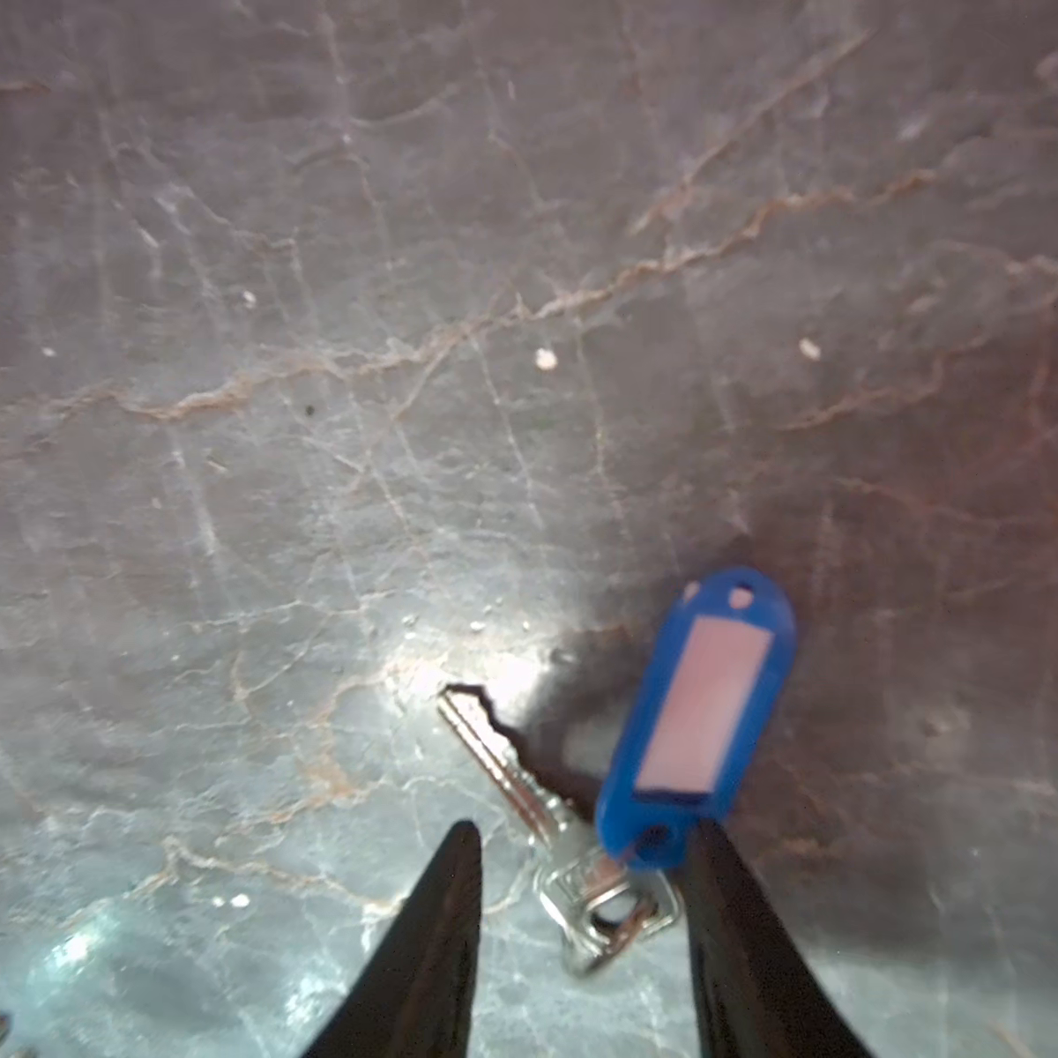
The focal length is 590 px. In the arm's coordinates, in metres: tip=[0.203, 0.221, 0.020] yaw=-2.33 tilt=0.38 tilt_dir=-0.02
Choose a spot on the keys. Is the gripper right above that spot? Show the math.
Keys: at (704, 716)
Where the gripper would land: (588, 833)
Error right in the image ≈ 0.019 m
Error up in the image ≈ 0.022 m
Image right, in the arm's axes = (cos(yaw), sin(yaw)) = (cos(-2.33), sin(-2.33)) = (-0.688, -0.725)
Image up, in the arm's axes = (-sin(yaw), cos(yaw)) = (0.725, -0.688)
Move = error right × image right + error up × image up = 0.019 × (-0.688, -0.725) + 0.022 × (0.725, -0.688) = (0.003, -0.029) m
Target = tip + move = (0.203, 0.221) + (0.003, -0.029) = (0.206, 0.192) m
Length of the move = √(0.003² + (-0.029)²) = 0.029 m
Lined up (within 0.02 m)? 0.029 ≥ 0.02, so no
